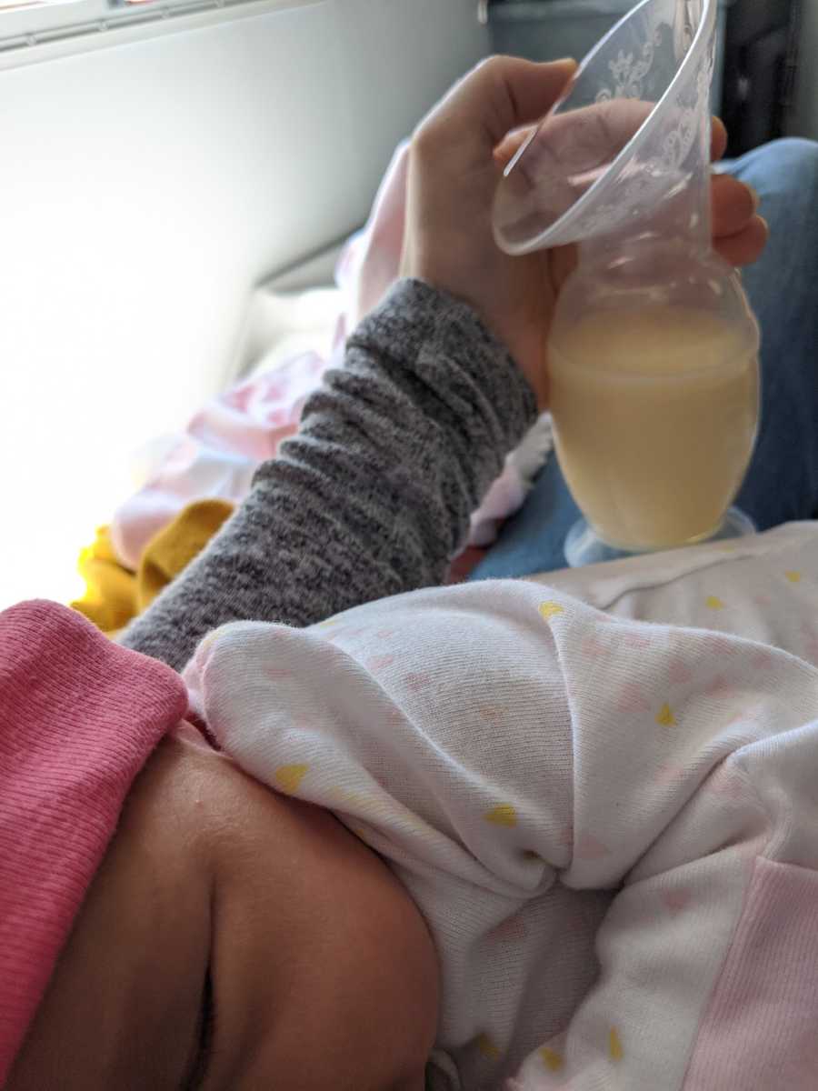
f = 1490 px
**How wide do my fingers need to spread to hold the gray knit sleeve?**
About 3.7 inches.

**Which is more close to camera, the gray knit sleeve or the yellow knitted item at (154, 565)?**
The gray knit sleeve.

